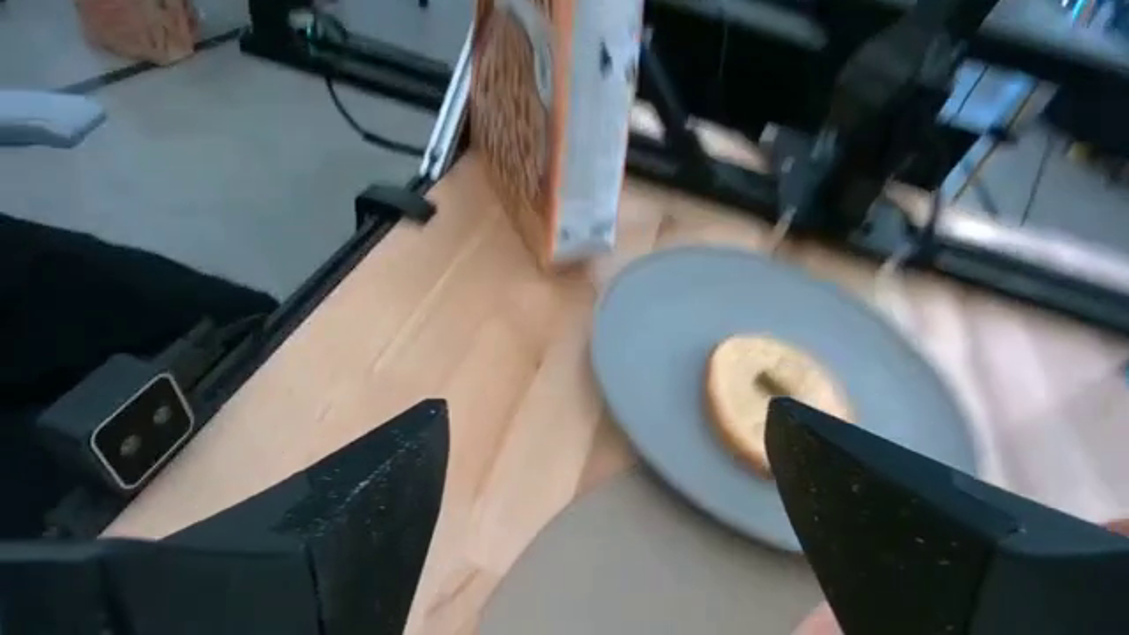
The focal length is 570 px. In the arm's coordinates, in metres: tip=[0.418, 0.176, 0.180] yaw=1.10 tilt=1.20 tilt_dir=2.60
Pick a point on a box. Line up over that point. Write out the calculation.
Box: at (556, 126)
Where the gripper would land: below the image
Offset right in the image ~ -0.001 m
Offset up in the image ~ 0.284 m
Image right, in the arm's axes = (cos(yaw), sin(yaw)) = (cos(1.10), sin(1.10)) = (0.454, 0.891)
Image up, in the arm's axes = (-sin(yaw), cos(yaw)) = (-0.891, 0.454)
Move = offset right * image right + offset up * image up = -0.001 * (0.454, 0.891) + 0.284 * (-0.891, 0.454) = (-0.253, 0.128) m
New position = tip + move = (0.418, 0.176) + (-0.253, 0.128) = (0.165, 0.304) m
Length of the move = sqrt((-0.253)**2 + 0.128**2) = 0.284 m
Lined up to begin with (within 0.02 m)? 0.284 >= 0.02, so no
